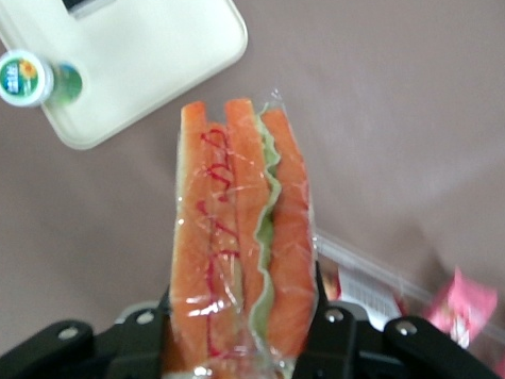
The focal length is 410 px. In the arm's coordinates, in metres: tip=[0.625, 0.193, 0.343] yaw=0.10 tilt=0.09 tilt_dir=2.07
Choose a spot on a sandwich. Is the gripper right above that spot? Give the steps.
Sandwich: at (240, 244)
Going straight down, the gripper lands at: (253, 278)
Gap right in the picture ≈ 0.000 m
Gap up in the picture ≈ 0.023 m
Picture right, in the arm's axes = (cos(yaw), sin(yaw)) = (cos(0.10), sin(0.10)) = (0.995, 0.100)
Picture up, in the arm's axes = (-sin(yaw), cos(yaw)) = (-0.100, 0.995)
Move = gap right * picture right + gap up * picture up = 0.000 * (0.995, 0.100) + 0.023 * (-0.100, 0.995) = (-0.002, 0.023) m
New position = tip + move = (0.625, 0.193) + (-0.002, 0.023) = (0.623, 0.216) m
Distance to move = sqrt((-0.002)^2 + 0.023^2) = 0.023 m
Lined up (within 0.02 m)? 0.023 >= 0.02, so no
